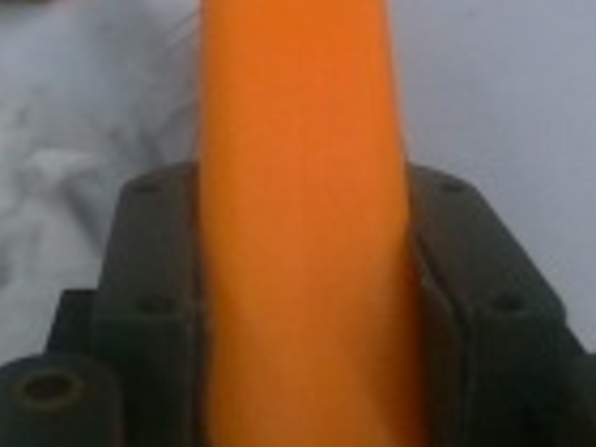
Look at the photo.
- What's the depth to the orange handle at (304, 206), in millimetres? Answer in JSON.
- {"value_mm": 88}
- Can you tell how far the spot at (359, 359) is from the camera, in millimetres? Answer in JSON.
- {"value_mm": 84}
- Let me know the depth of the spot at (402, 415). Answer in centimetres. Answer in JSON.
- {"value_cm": 8.4}
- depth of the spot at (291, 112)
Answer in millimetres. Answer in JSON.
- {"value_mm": 90}
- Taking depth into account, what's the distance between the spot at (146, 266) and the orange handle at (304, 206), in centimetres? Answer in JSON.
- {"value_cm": 1.6}
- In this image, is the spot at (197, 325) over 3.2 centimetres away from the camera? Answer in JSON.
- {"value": true}
